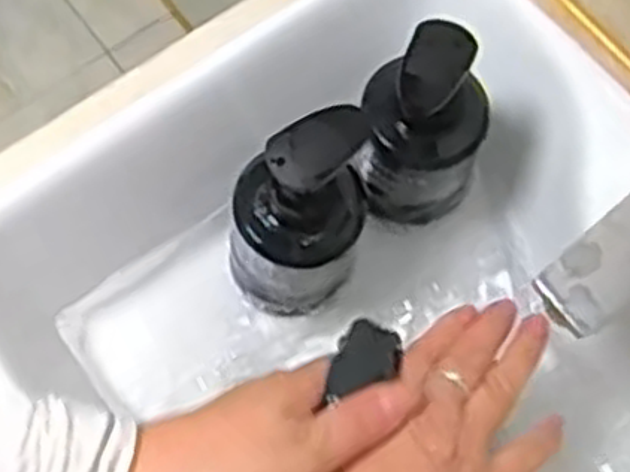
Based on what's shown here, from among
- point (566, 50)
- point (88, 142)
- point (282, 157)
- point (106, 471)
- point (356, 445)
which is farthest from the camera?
point (566, 50)

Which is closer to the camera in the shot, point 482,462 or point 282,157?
point 482,462

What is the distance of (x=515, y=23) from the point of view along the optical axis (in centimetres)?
60.0

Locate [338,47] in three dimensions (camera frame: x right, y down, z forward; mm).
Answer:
(14, -112, 603)

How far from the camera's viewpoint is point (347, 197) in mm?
534

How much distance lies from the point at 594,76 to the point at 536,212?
86 millimetres

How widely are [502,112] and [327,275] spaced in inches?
5.66

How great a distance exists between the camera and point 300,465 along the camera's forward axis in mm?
379

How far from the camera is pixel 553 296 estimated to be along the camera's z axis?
0.44 metres

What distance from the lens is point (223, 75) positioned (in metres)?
0.56

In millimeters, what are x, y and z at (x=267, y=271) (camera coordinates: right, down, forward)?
(-27, 20, 587)

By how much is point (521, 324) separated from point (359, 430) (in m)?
0.11

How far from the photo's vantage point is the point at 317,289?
1.953ft

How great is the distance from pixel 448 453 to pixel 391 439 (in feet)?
0.08

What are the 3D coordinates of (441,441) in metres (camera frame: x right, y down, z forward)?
(0.052, 0.084, 0.419)

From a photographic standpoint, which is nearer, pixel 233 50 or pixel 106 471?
pixel 106 471

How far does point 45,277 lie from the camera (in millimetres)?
565

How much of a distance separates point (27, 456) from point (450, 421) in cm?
17.5

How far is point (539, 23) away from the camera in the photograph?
1.961ft

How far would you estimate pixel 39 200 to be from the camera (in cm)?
53.3

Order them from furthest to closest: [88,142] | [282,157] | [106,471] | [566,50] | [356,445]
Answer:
[566,50], [88,142], [282,157], [356,445], [106,471]

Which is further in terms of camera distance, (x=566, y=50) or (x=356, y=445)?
(x=566, y=50)

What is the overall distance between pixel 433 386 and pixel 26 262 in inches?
9.53
